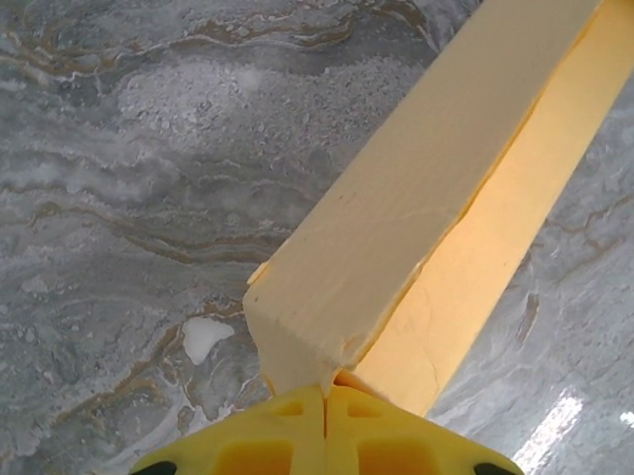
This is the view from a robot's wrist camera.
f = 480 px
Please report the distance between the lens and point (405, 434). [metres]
0.071 m
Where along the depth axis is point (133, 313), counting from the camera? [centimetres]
20.6 cm
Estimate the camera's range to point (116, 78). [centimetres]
23.3 cm
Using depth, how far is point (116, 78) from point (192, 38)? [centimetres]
4.4 cm
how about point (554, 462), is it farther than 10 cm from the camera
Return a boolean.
true
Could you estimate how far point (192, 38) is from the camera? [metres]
0.243 m
